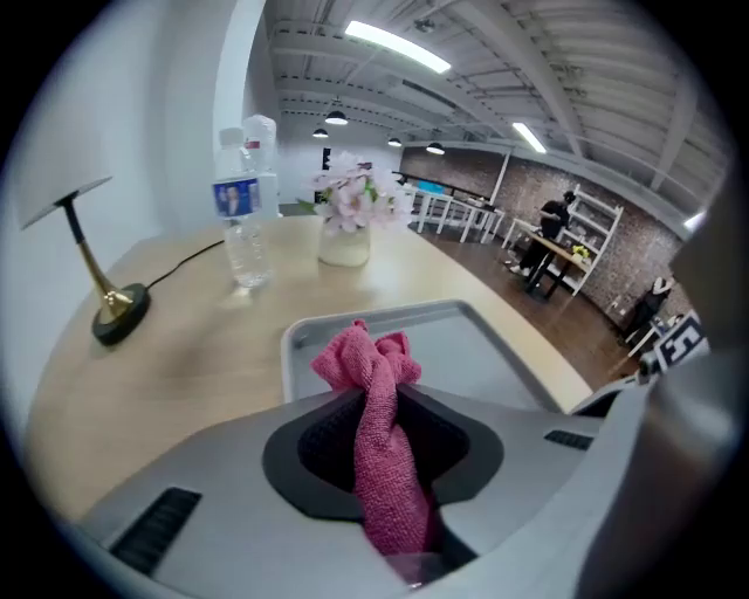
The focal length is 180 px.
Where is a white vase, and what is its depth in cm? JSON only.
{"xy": [344, 248], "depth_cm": 31.5}
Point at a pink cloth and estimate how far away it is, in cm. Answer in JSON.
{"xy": [370, 369], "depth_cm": 10.4}
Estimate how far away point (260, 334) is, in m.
0.194
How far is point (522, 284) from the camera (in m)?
2.308
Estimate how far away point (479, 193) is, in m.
4.215
